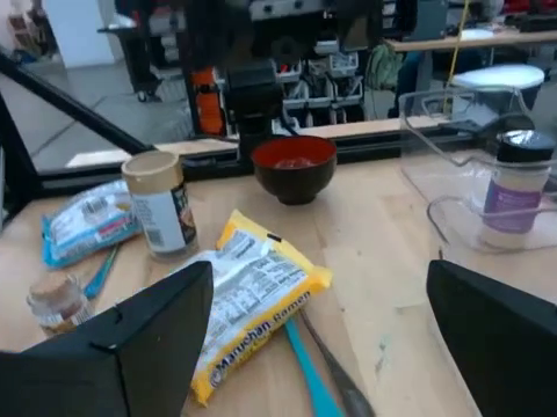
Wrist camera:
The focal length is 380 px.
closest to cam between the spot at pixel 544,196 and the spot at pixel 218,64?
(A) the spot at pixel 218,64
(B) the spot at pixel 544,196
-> (A)
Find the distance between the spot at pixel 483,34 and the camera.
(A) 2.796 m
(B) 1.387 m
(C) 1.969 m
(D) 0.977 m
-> (C)
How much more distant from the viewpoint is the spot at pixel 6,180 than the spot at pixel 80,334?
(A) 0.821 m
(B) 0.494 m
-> (B)
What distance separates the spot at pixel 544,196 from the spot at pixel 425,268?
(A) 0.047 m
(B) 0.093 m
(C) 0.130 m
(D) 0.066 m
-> (C)
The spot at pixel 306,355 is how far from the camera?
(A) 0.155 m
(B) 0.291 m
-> (B)
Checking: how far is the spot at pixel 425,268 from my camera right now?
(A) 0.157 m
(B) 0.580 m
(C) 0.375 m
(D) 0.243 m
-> (C)
